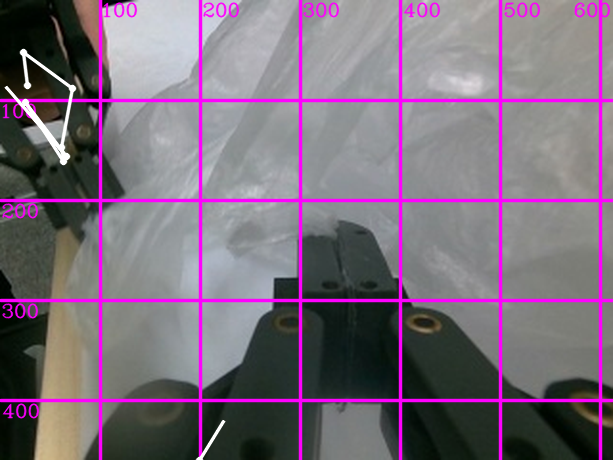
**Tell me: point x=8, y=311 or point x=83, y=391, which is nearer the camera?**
point x=83, y=391

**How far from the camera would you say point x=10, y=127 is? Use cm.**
15.0 centimeters

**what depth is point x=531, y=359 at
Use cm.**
15.3 centimeters

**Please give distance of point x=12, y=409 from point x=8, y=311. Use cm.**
24.8 centimeters

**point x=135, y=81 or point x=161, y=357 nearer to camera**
point x=161, y=357

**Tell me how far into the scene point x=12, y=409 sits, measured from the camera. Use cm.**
23.4 centimeters

